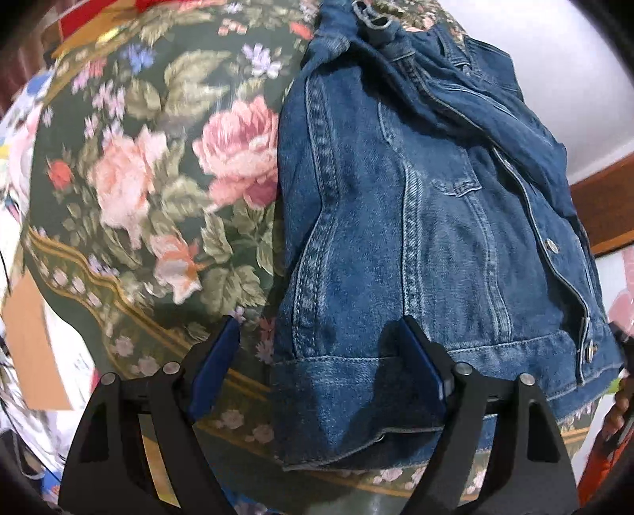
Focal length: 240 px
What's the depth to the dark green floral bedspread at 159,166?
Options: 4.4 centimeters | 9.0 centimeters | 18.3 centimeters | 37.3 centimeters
9.0 centimeters

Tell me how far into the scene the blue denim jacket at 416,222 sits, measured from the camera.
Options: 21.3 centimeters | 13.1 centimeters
13.1 centimeters

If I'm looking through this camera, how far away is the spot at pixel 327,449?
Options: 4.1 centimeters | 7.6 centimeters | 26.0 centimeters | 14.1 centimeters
7.6 centimeters

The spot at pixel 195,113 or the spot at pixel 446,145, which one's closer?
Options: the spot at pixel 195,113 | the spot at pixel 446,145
the spot at pixel 195,113

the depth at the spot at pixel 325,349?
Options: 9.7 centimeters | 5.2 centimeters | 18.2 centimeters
9.7 centimeters

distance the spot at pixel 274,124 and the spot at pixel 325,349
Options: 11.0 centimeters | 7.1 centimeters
11.0 centimeters

